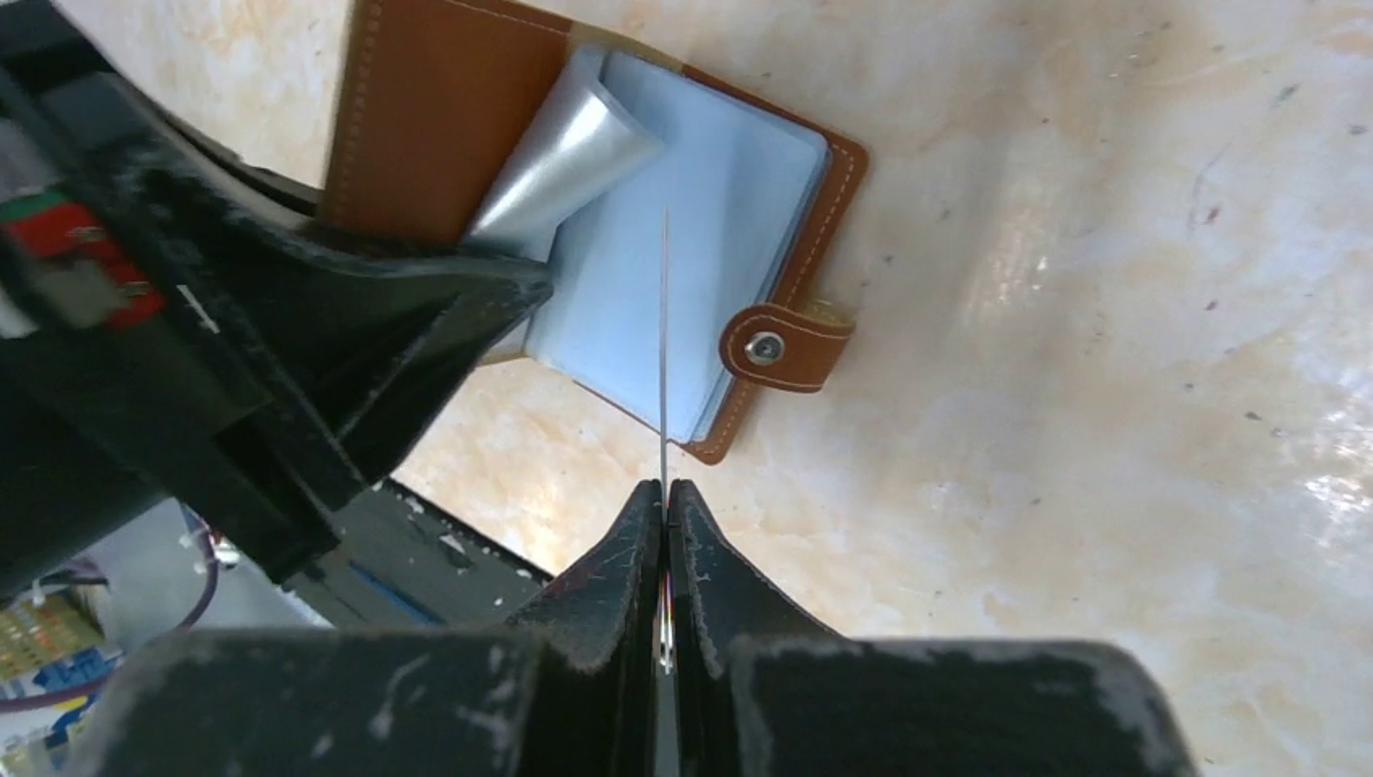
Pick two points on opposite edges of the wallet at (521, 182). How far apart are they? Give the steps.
Physical size ≈ 12.9 cm
Edges: (340, 100), (851, 334)
Size in the image = √((851 - 340)² + (334 - 100)²) = 562 px
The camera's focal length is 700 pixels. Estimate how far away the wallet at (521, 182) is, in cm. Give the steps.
Depth = focal length × physical size / size in the image = 700 × 12.9 / 562 = 16.1 cm
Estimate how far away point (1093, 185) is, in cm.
15.3
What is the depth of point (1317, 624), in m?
0.149
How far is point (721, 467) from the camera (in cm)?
23.0
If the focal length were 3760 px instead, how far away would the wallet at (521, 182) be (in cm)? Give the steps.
Depth = focal length × physical size / size in the image = 3760 × 12.9 / 562 = 86.3 cm
